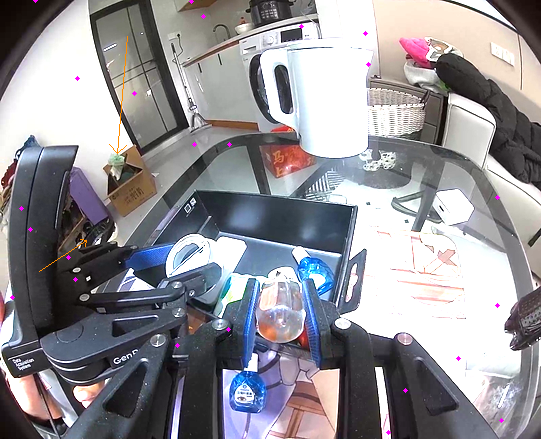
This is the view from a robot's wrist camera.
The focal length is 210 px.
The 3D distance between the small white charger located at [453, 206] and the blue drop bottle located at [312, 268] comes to 216 mm.
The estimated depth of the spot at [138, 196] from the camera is 1189 mm.
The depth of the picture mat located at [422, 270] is 184 mm.
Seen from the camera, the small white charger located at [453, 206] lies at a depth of 207 mm.
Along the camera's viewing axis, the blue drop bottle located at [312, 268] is 194 mm out.
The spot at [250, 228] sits 238 mm from the camera.
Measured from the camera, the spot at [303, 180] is 326 mm away.
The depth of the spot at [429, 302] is 160 mm.
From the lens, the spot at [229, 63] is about 1232 mm away.
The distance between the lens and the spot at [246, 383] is 133 mm.
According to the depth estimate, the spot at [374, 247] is 216 mm from the camera.
